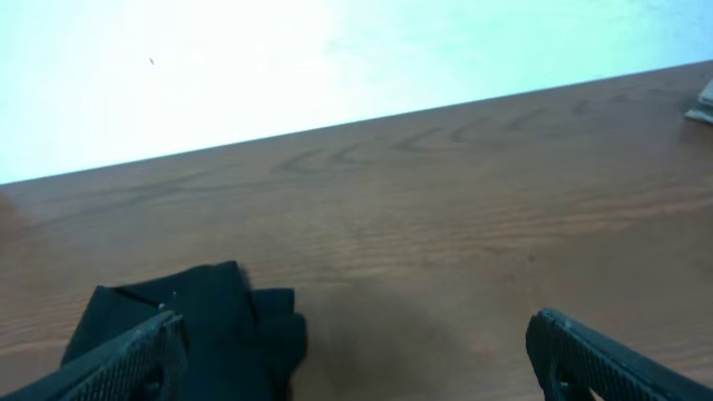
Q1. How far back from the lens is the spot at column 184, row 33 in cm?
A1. about 54.3 cm

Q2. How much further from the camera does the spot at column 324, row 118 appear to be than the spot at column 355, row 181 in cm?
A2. about 11.5 cm

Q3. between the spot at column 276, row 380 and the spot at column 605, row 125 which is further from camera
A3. the spot at column 605, row 125

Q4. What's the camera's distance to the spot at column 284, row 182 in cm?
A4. about 57.3 cm

